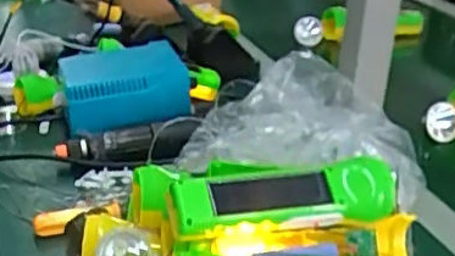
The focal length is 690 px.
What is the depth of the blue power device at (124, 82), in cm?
79.4
